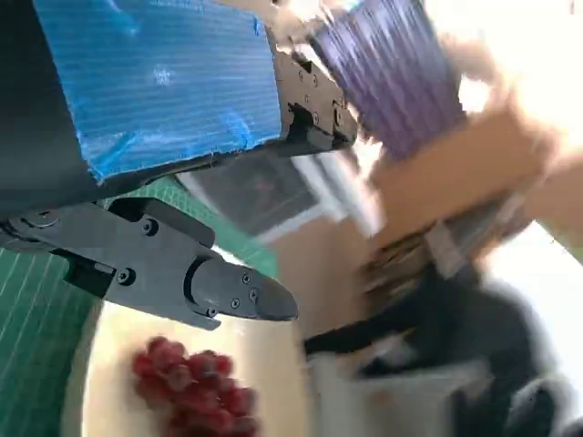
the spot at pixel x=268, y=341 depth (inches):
15.8
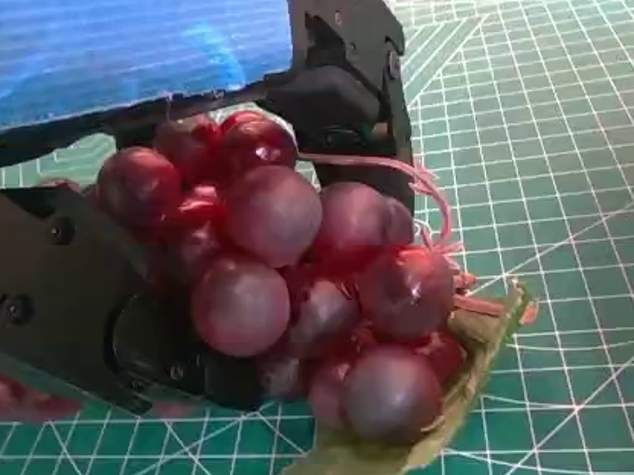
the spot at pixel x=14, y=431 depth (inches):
6.5
